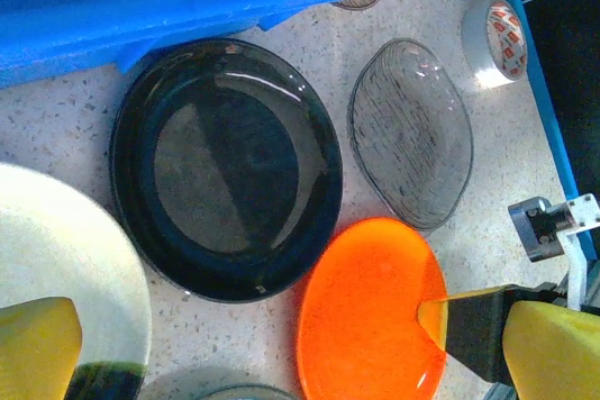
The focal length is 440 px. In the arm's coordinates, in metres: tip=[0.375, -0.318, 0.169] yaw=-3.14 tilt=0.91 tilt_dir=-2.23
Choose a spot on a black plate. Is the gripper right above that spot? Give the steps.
Black plate: at (226, 167)
Going straight down, the gripper lands at: (103, 283)
Offset right in the picture ≈ 0.065 m
Offset up in the picture ≈ 0.064 m
Picture right, in the arm's axes = (cos(yaw), sin(yaw)) = (cos(-3.14), sin(-3.14)) = (-1.000, -0.002)
Picture up, in the arm's axes = (-sin(yaw), cos(yaw)) = (0.002, -1.000)
Move = offset right × picture right + offset up × picture up = 0.065 × (-1.000, -0.002) + 0.064 × (0.002, -1.000) = (-0.065, -0.064) m
Target = tip + move = (0.375, -0.318) + (-0.065, -0.064) = (0.310, -0.382) m
Length of the move = √((-0.065)² + (-0.064)²) = 0.091 m
Lined up (within 0.02 m)? 0.091 ≥ 0.02, so no
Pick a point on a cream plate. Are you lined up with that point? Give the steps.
Cream plate: at (16, 244)
Going straight down, the gripper lands at: (103, 283)
Offset right in the picture ≈ -0.037 m
Offset up in the picture ≈ 0.018 m
Picture right, in the arm's axes = (cos(yaw), sin(yaw)) = (cos(-3.14), sin(-3.14)) = (-1.000, -0.002)
Picture up, in the arm's axes = (-sin(yaw), cos(yaw)) = (0.002, -1.000)
Move = offset right × picture right + offset up × picture up = -0.037 × (-1.000, -0.002) + 0.018 × (0.002, -1.000) = (0.037, -0.018) m
Target = tip + move = (0.375, -0.318) + (0.037, -0.018) = (0.412, -0.336) m
Length of the move = √(0.037² + (-0.018)²) = 0.041 m
Lined up (within 0.02 m)? 0.041 ≥ 0.02, so no
